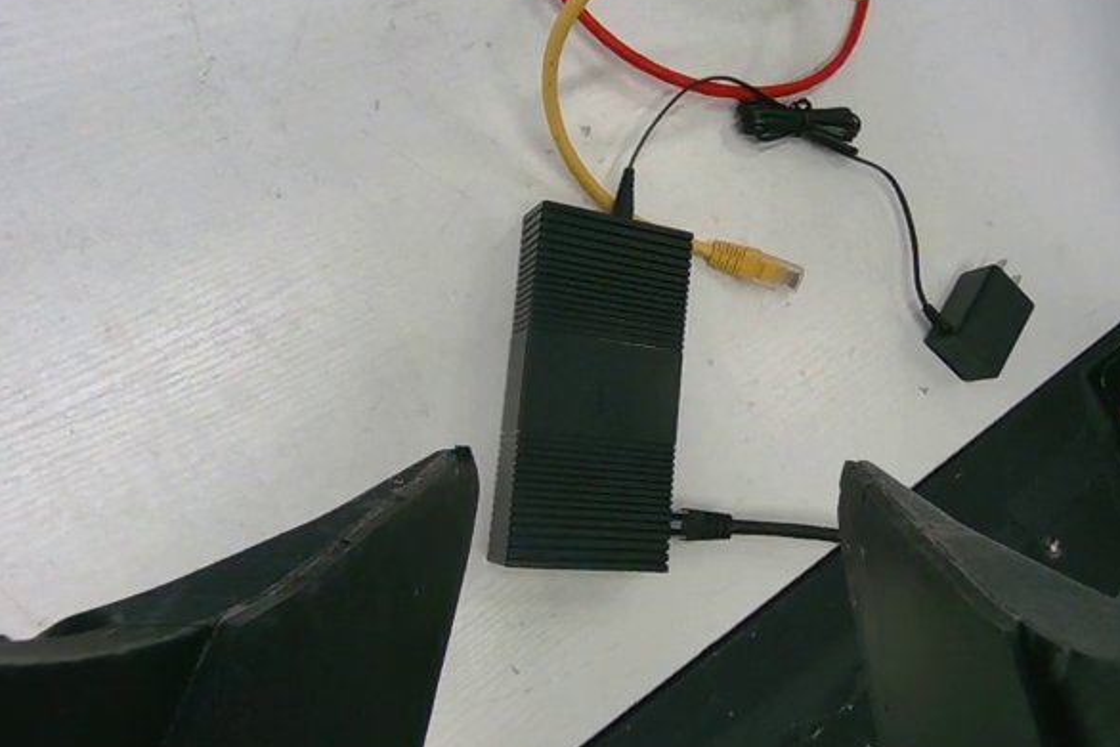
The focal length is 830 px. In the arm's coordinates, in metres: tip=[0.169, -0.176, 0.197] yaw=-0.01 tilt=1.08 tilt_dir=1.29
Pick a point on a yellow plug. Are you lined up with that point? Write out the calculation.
Yellow plug: pixel (744, 262)
Spot straight below the gripper: (450, 475)
Offset right in the image ≈ 0.123 m
Offset up in the image ≈ 0.096 m
Image right, in the arm's axes = (cos(yaw), sin(yaw)) = (cos(-0.01), sin(-0.01)) = (1.000, -0.010)
Image up, in the arm's axes = (-sin(yaw), cos(yaw)) = (0.010, 1.000)
Move = offset right × image right + offset up × image up = 0.123 × (1.000, -0.010) + 0.096 × (0.010, 1.000) = (0.124, 0.095) m
New position = tip + move = (0.169, -0.176) + (0.124, 0.095) = (0.293, -0.081) m
Distance to move = √(0.124² + 0.095²) = 0.156 m
Lined up (within 0.02 m)? 0.156 ≥ 0.02, so no
